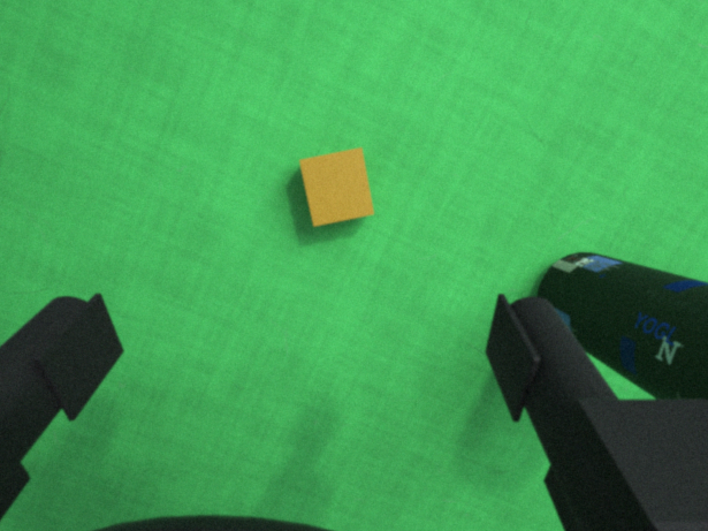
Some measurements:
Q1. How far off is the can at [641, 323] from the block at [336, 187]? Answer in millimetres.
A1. 147 mm.

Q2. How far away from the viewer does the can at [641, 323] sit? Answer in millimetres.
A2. 160 mm.

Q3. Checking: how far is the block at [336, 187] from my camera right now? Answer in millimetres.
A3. 204 mm.

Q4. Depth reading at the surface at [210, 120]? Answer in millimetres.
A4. 214 mm.

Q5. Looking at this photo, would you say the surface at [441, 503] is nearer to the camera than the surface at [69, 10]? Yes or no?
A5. No.

